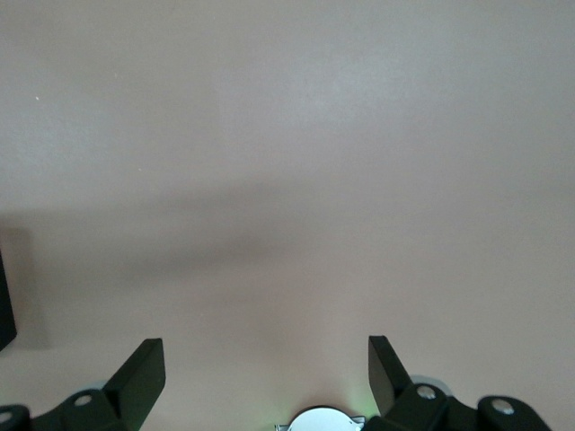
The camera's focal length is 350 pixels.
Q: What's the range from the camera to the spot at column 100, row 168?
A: Somewhere near 60.3 cm.
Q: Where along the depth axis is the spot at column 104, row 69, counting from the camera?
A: Its depth is about 56.2 cm.
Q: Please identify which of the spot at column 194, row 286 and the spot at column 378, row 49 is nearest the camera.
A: Pretty sure it's the spot at column 378, row 49.
